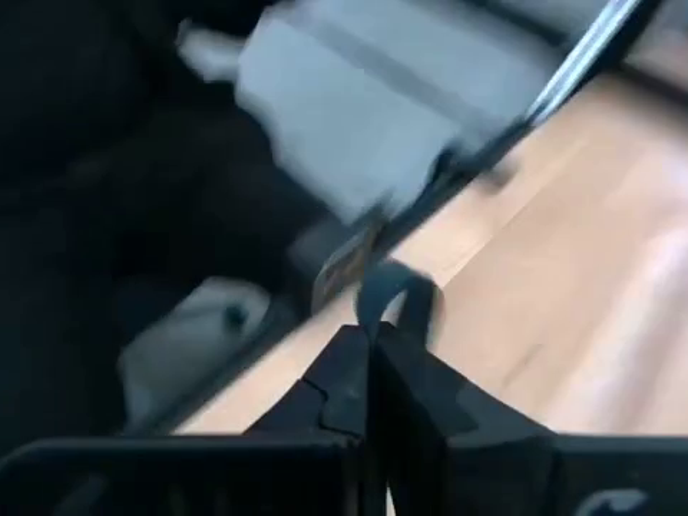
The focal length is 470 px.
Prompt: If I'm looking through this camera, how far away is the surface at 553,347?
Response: 29 centimetres

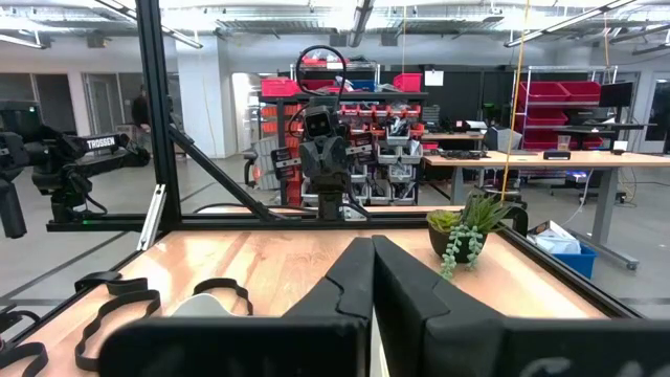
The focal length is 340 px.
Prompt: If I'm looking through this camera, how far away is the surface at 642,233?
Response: 286 centimetres

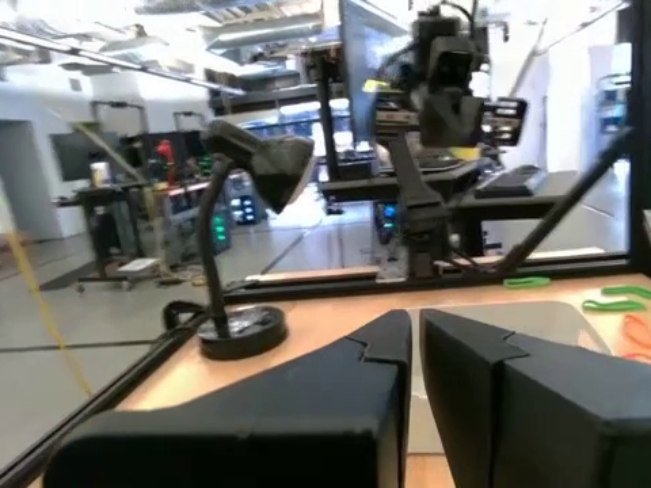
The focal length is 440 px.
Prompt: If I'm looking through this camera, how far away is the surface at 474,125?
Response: 47 centimetres

